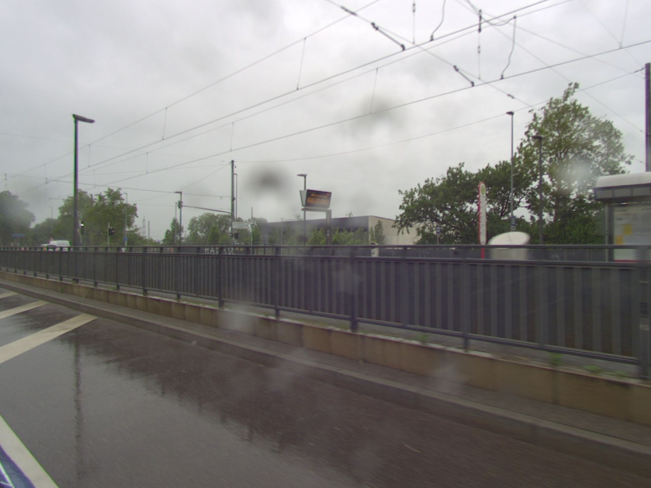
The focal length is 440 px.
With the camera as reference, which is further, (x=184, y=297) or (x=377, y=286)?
(x=184, y=297)

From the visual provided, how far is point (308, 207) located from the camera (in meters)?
21.0

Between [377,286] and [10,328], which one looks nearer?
[377,286]

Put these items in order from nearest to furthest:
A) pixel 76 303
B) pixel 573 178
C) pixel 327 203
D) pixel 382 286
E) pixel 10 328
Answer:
pixel 382 286, pixel 10 328, pixel 76 303, pixel 327 203, pixel 573 178

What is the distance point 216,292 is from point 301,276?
2093 millimetres

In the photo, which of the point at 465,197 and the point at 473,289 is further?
the point at 465,197

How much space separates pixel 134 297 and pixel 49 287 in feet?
19.3

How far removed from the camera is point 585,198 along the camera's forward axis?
1038 inches

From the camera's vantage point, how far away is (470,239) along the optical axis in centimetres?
3602

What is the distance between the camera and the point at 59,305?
10998 millimetres

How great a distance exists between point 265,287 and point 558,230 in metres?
26.0

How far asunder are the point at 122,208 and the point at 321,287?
83969 millimetres

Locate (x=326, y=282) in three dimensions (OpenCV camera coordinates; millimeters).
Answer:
(15, 462, 5476)

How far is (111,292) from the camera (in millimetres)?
10066

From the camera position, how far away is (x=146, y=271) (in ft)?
29.9

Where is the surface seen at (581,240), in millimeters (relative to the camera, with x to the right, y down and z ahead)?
(15411, -172, 26022)

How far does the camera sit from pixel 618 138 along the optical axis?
85.1ft

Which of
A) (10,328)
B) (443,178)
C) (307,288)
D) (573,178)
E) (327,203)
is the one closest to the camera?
(307,288)

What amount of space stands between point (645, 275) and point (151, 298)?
791cm

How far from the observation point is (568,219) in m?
27.0

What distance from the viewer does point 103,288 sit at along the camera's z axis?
1060 centimetres

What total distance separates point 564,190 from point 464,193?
7546 mm

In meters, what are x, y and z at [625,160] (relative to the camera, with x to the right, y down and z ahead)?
(17.90, -4.81, 25.55)
